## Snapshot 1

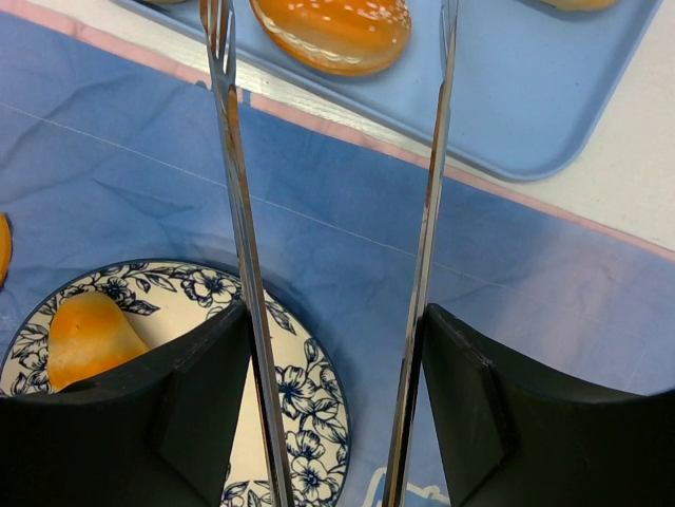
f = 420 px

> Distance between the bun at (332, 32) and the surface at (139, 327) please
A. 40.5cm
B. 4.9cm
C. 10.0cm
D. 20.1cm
D
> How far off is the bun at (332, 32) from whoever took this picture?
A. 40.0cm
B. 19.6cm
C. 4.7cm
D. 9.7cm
B
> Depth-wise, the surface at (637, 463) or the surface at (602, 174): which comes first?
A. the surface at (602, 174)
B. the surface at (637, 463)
B
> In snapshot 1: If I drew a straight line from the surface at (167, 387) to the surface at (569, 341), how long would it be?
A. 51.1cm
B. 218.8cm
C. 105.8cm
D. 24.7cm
D
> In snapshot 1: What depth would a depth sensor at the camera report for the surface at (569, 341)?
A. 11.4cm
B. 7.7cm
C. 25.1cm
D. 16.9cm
C
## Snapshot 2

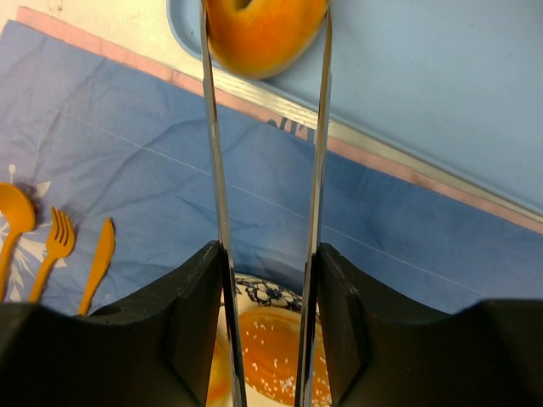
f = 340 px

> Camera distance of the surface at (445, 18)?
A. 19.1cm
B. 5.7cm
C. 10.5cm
A
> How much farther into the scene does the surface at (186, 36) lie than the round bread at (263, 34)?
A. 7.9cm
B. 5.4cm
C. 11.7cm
B
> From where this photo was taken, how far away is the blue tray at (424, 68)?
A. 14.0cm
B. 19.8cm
B
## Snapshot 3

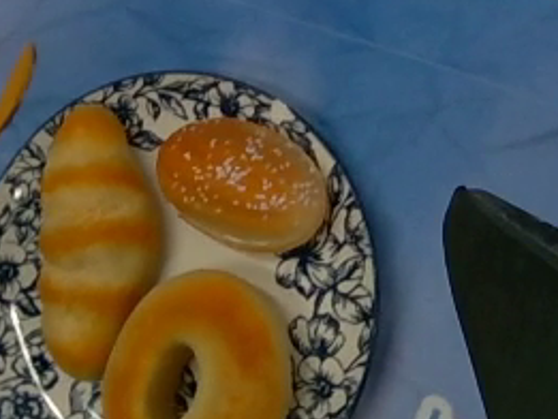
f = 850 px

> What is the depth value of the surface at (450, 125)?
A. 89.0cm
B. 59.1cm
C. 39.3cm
C
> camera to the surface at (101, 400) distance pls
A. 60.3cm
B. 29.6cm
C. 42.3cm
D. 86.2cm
C
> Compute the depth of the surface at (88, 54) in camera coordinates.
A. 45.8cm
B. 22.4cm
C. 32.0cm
A
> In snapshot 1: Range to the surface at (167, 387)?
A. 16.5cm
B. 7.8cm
B
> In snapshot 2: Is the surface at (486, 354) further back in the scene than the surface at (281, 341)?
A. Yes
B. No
B
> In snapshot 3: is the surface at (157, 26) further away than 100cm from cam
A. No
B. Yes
A
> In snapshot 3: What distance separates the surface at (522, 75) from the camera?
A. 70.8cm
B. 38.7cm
B
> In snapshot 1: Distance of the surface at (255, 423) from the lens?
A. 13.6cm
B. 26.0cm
B
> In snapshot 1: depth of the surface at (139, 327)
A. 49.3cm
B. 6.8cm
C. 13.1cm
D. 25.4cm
D
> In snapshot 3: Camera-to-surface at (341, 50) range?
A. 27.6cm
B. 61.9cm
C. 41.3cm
C
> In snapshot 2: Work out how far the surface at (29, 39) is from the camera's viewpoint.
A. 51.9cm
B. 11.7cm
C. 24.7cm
C
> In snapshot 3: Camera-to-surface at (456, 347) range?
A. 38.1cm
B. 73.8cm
A
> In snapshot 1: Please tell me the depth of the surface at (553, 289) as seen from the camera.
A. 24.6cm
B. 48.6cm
A
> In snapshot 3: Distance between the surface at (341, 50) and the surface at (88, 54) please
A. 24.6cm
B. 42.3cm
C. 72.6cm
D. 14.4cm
D
